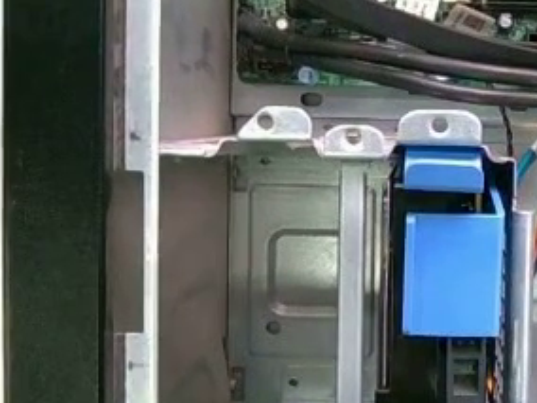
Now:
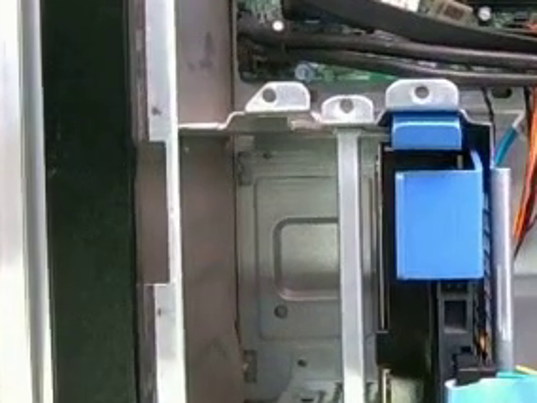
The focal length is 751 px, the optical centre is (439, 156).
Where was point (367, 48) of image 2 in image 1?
[378, 58]
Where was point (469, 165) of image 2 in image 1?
[489, 207]
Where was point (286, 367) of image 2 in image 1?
[276, 386]
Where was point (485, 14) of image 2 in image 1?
[505, 21]
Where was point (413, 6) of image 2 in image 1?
[430, 14]
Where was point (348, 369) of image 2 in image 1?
out of view
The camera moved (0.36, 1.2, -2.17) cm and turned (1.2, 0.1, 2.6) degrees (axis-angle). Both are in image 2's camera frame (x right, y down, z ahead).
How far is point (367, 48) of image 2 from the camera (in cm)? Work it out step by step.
In image 1: (378, 58)
Lens distortion: small
Without the rotation = (378, 58) rotated by (-1.2, -0.1, -2.6) degrees = (373, 77)
Disparity in y = 77 − 48 = 29 px
Pixels from centre = 77 − 156 = -79 px
Depth = (focal length × move down − pixels from centre × move ahead) / disparity = (751 × 1.2 − (-79) × (-2.17)) / 29 = (901.2 − 171.43) / 29 = 729.77 / 29 = 25.2 cm
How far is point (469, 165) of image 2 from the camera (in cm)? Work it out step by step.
In image 1: (489, 207)
Lens distortion: small
Without the rotation = (489, 207) rotated by (-1.2, -0.1, -2.6) degrees = (490, 221)
Disparity in y = 221 − 165 = 56 px
Pixels from centre = 221 − 156 = 65 px
Depth = (focal length × move down − pixels from centre × move ahead) / disparity = (751 × 1.2 − 65 × (-2.17)) / 56 = (901.2 − (-141.05)) / 56 = 1042.25 / 56 = 18.6 cm
